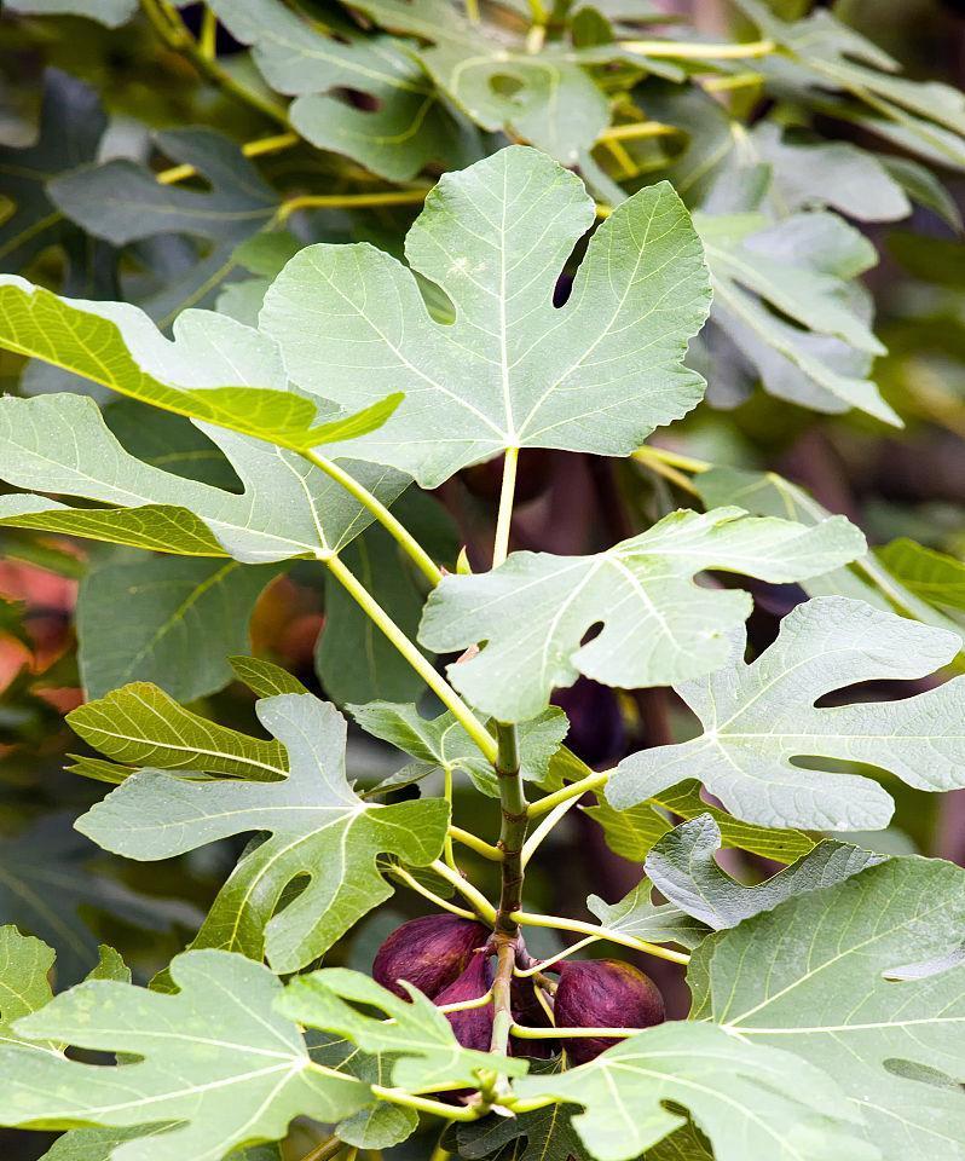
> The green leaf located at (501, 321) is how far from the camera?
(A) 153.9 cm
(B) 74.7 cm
B
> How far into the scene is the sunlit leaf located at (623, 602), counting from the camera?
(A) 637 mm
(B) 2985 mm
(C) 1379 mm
A
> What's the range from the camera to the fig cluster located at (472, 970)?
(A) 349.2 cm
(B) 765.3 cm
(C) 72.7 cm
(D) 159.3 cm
C
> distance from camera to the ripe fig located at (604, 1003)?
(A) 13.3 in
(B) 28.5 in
B
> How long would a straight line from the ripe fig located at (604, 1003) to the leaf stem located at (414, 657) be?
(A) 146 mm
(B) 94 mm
A
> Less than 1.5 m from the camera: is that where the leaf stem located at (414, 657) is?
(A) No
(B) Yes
B
